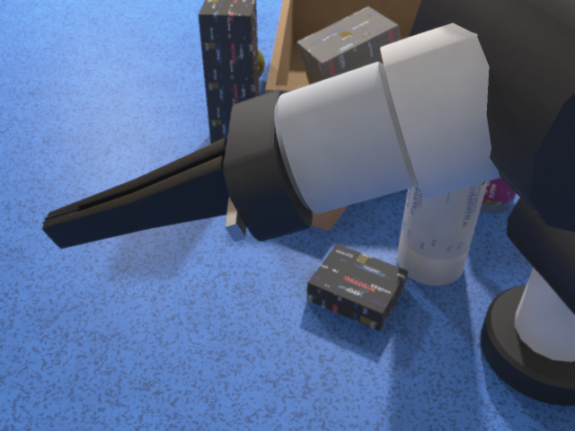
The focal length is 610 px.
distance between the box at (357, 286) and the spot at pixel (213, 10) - 38.9 cm
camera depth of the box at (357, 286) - 63.0 cm
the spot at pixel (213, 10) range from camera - 75.5 cm
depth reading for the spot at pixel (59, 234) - 32.8 cm
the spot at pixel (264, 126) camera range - 28.2 cm
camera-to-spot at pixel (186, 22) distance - 120.8 cm
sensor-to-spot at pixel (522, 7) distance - 23.3 cm
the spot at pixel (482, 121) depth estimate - 24.4 cm
